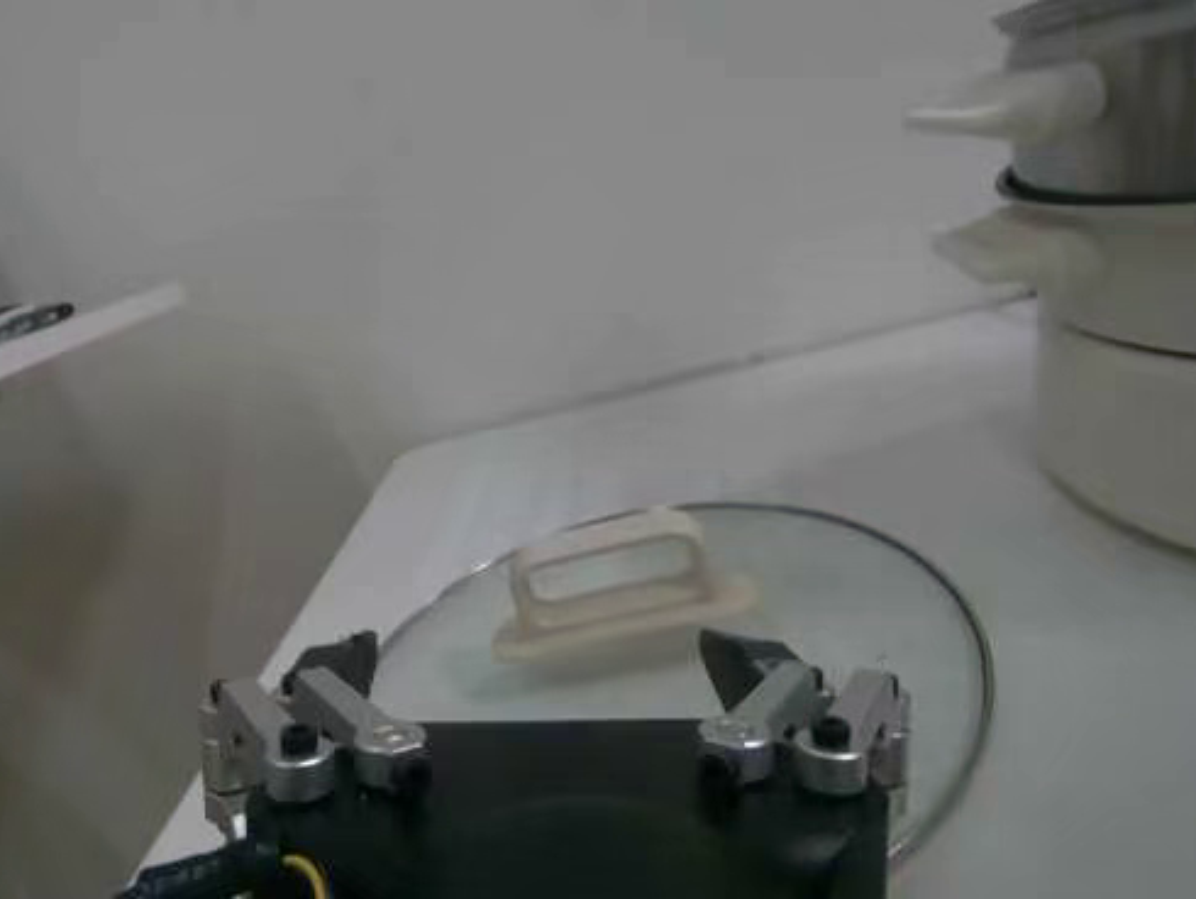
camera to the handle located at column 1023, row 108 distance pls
Roughly 11.7 inches.
